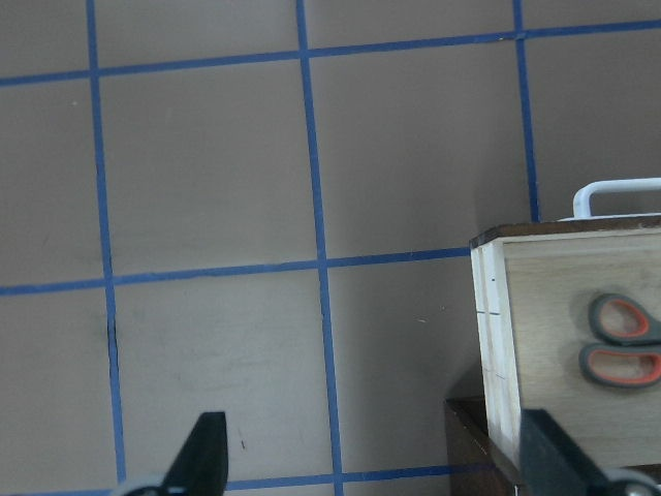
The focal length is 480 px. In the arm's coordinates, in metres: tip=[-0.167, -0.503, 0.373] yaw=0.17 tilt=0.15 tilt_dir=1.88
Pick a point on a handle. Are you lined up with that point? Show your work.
Handle: pixel (597, 186)
Spot straight below the gripper: (352, 314)
Gap right in the picture: about 0.199 m
Gap up in the picture: about 0.116 m
Picture right, in the arm's axes = (cos(yaw), sin(yaw)) = (cos(0.17), sin(0.17)) = (0.986, 0.169)
Picture up, in the arm's axes = (-sin(yaw), cos(yaw)) = (-0.169, 0.986)
Move = gap right * picture right + gap up * picture up = 0.199 * (0.986, 0.169) + 0.116 * (-0.169, 0.986) = (0.177, 0.148) m
New position = tip + move = (-0.167, -0.503) + (0.177, 0.148) = (0.010, -0.355) m
Distance to move = sqrt(0.177^2 + 0.148^2) = 0.231 m
Lined up (within 0.02 m)? 0.231 >= 0.02, so no
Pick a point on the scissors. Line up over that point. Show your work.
Scissors: pixel (627, 362)
Spot straight below the gripper: (352, 314)
Gap right in the picture: about 0.232 m
Gap up in the picture: about -0.032 m
Picture right, in the arm's axes = (cos(yaw), sin(yaw)) = (cos(0.17), sin(0.17)) = (0.986, 0.169)
Picture up, in the arm's axes = (-sin(yaw), cos(yaw)) = (-0.169, 0.986)
Move = gap right * picture right + gap up * picture up = 0.232 * (0.986, 0.169) + (-0.032) * (-0.169, 0.986) = (0.234, 0.008) m
New position = tip + move = (-0.167, -0.503) + (0.234, 0.008) = (0.067, -0.495) m
Distance to move = sqrt(0.234^2 + 0.008^2) = 0.234 m
Lined up already (within 0.02 m)? 0.234 >= 0.02, so no
